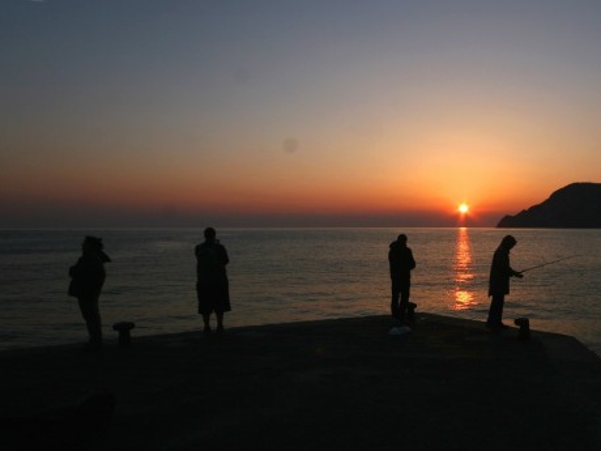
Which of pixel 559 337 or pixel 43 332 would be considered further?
pixel 43 332

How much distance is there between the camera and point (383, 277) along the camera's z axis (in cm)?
4971

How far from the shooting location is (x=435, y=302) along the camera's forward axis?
108 feet

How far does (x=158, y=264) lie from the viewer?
67311 millimetres

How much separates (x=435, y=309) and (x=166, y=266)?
4160 centimetres

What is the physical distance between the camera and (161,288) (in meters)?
39.3

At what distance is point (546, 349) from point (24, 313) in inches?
1036

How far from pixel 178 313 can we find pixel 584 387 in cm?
2254

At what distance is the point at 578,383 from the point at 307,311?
20.8 m

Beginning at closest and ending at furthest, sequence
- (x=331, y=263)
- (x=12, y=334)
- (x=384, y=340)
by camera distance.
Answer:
1. (x=384, y=340)
2. (x=12, y=334)
3. (x=331, y=263)

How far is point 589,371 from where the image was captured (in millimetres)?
7760

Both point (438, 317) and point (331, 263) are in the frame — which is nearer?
point (438, 317)

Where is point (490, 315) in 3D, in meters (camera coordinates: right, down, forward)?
(3.86, 1.83, 11.50)

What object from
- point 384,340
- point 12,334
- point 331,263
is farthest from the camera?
point 331,263

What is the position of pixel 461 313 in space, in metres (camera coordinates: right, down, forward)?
(8.08, 4.38, 28.34)

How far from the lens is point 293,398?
6.48 metres

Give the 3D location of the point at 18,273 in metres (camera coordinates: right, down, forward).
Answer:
(-27.07, 4.65, 54.73)

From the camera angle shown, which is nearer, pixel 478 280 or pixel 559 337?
pixel 559 337

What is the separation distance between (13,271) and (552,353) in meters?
59.4

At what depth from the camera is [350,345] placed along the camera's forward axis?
9.89 meters

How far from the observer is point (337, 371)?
25.8 ft

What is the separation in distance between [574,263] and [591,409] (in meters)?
70.9

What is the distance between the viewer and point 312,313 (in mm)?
27095
